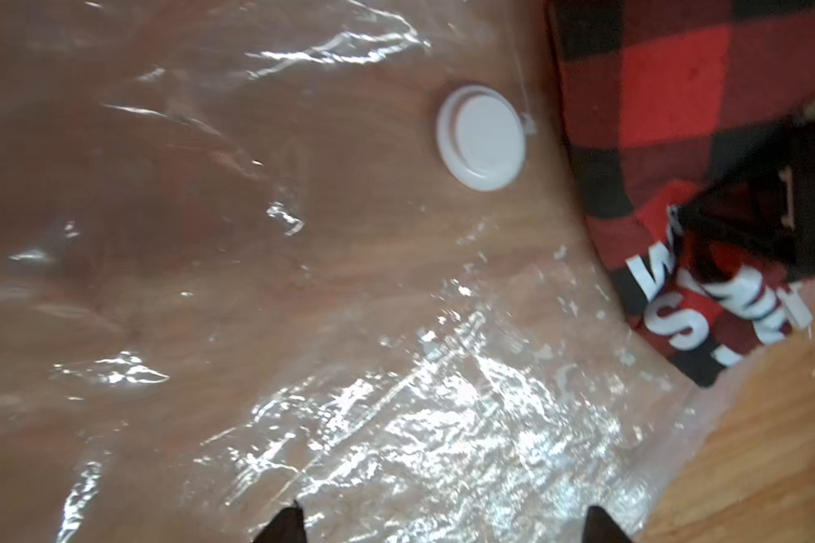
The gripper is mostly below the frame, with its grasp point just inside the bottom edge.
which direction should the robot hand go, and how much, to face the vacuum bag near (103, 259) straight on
Left 15.1 cm, up 2.0 cm
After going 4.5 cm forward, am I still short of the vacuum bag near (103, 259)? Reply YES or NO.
YES
